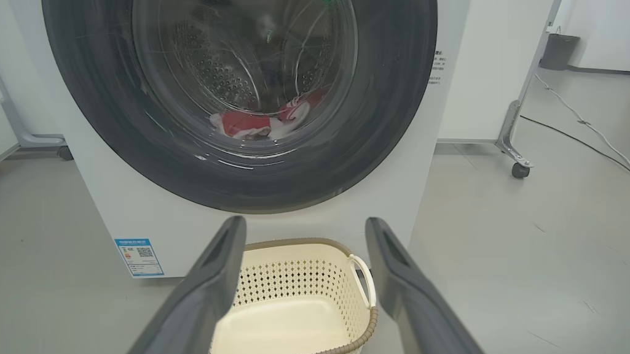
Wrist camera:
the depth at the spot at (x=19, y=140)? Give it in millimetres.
Approximately 1061 mm.
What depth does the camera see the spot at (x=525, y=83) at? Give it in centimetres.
Approximately 109.0 cm.
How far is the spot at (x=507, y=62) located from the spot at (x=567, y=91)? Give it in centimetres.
Approximately 175.1 cm.
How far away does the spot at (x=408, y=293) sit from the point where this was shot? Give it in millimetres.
Approximately 71 mm.
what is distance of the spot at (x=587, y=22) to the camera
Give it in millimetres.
Approximately 2657 mm.
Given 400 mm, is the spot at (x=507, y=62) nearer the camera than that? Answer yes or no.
No.
